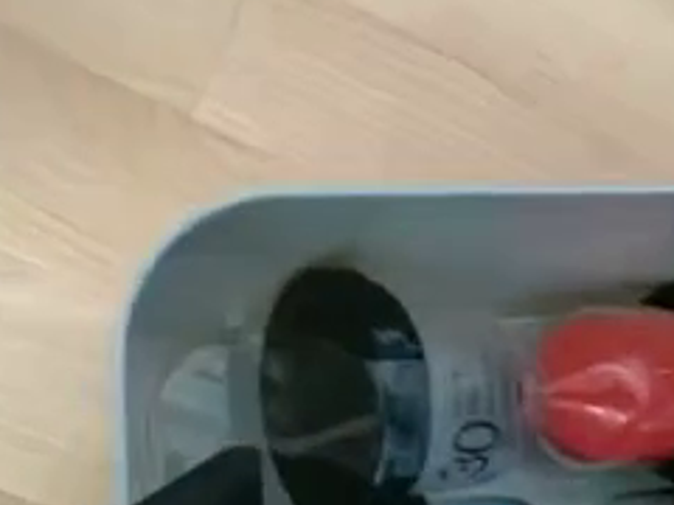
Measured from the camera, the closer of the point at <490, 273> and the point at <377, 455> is the point at <377, 455>.
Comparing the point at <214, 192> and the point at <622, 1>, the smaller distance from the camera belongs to the point at <214, 192>.
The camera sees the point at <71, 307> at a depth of twenty centimetres.
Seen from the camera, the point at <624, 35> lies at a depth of twenty-six centimetres.
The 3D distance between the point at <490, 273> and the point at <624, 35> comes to twelve centimetres.
